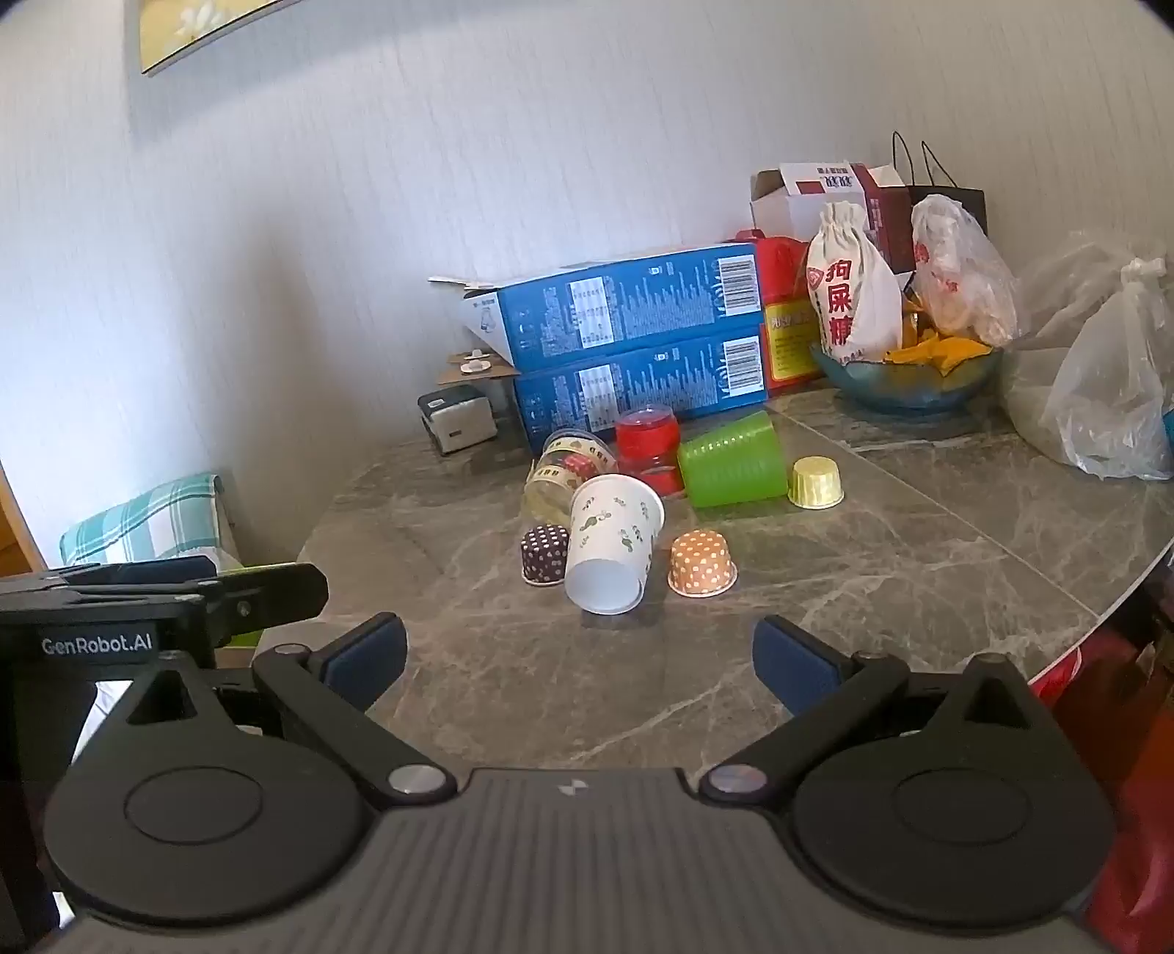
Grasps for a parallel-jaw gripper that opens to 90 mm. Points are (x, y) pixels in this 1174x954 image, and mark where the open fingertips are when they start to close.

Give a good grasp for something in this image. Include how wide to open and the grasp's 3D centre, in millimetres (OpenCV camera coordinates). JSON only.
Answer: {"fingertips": [[680, 606], [737, 545]], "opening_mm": 78, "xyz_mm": [90, 56, 372]}

